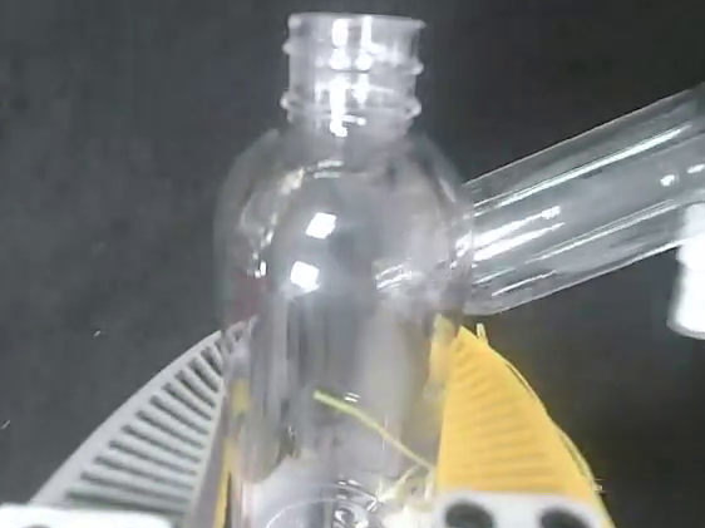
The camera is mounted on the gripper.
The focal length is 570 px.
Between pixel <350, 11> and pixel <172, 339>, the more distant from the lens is pixel <172, 339>.
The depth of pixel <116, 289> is 0.21 meters.
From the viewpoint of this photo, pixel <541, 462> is 0.11 meters away.
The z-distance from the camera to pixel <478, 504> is 0.10 meters.
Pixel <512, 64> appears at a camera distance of 0.18 meters.
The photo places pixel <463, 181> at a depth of 0.19 meters.
